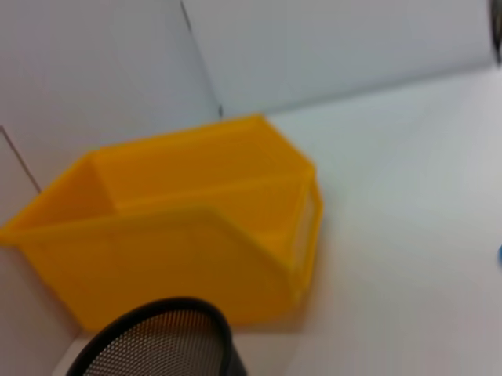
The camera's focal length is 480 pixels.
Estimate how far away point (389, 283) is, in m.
0.372
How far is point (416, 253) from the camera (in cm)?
39.3
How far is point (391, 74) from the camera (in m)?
0.689
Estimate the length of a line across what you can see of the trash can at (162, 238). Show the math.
Actual size ≈ 25.3 cm
Edges: (32, 266), (323, 205)
Size in pixels = sqrt((323 - 32)^2 + (266 - 205)^2) = 297 px
